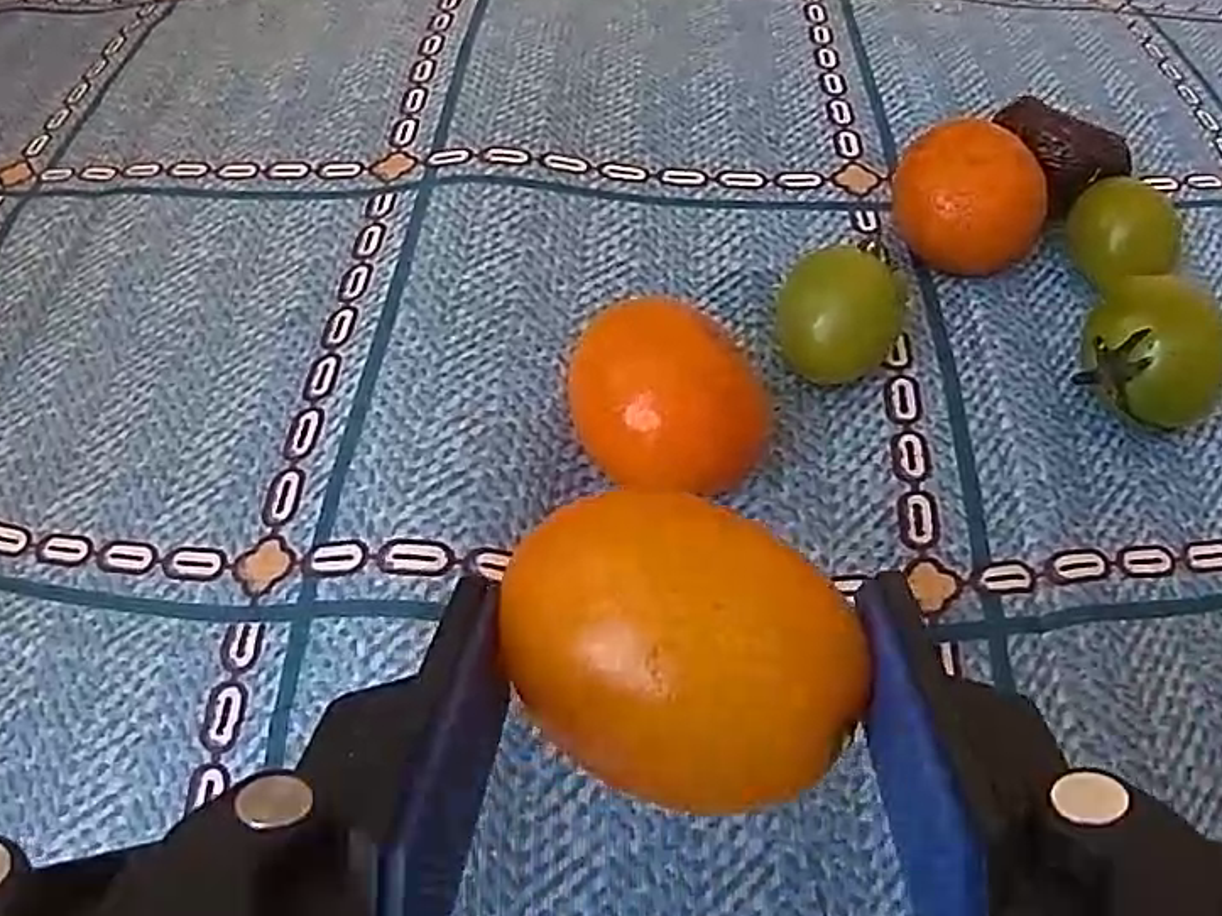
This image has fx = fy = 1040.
Is the blue checked cloth at pixel column 142, row 376 farther from the right or left edge of the photo?
right
With the camera turning leftward, would whatever is at the centre of the current view leave the shot later or earlier than the blue checked cloth at pixel column 142, row 376?
earlier
